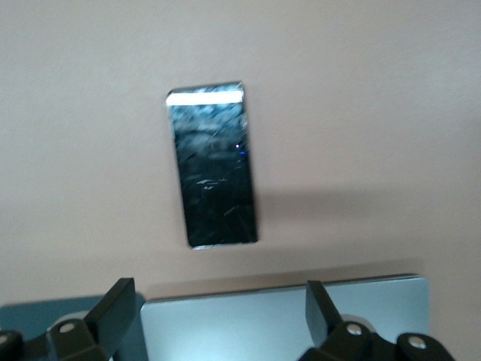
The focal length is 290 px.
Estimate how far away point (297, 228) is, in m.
0.30
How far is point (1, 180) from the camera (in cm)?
29.7
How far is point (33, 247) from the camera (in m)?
0.31
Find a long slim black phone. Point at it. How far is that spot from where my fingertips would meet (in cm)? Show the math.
Where the fingertips would meet: pixel (223, 287), depth: about 16.4 cm
Long slim black phone: pixel (207, 114), depth: about 28.0 cm
Ahead = object depth - fingertip depth = 28.0 - 16.4 = 11.6 cm
Right of the fingertips: about -2.3 cm
Down from the fingertips: about -12.4 cm
Distance = sqrt(ahead^2 + right^2 + down^2) = sqrt(11.6^2 + (-2.3)^2 + (-12.4)^2) = 17.1 cm
